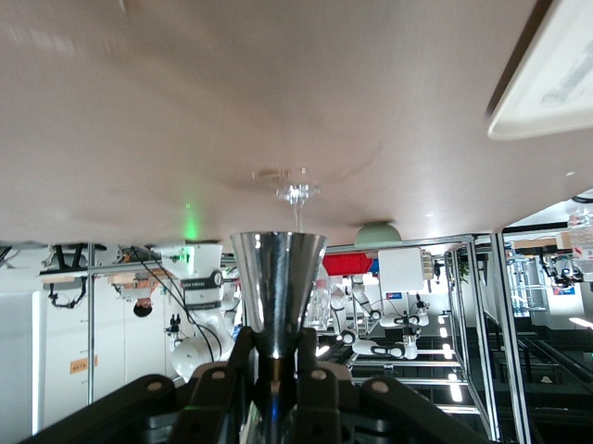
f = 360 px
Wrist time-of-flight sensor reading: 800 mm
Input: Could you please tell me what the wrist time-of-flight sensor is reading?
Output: 800 mm
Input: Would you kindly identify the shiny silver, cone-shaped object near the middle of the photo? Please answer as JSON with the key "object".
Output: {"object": "jigger"}
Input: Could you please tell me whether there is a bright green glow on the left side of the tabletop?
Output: Yes, there is.
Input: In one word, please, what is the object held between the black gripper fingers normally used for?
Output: Measuring
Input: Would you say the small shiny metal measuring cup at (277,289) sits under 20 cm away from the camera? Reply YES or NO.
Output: YES
